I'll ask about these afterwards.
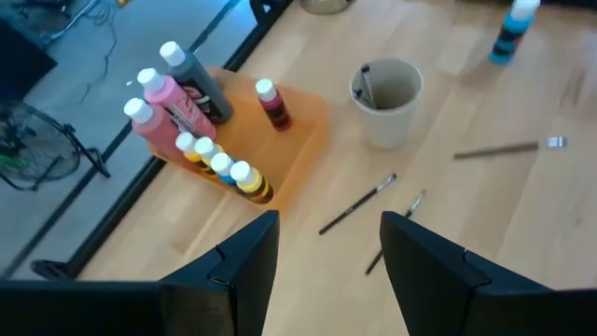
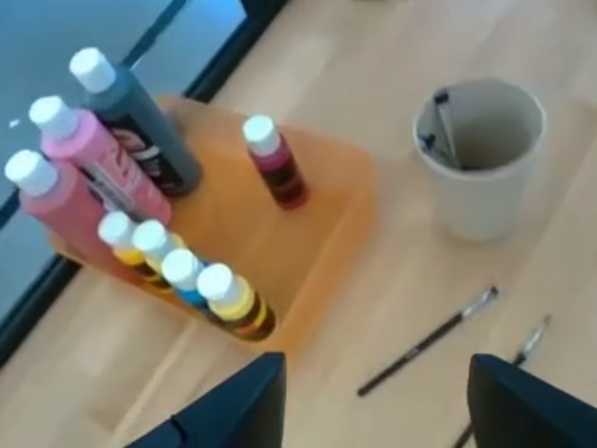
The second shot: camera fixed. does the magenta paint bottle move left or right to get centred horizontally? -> right
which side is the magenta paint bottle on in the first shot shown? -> left
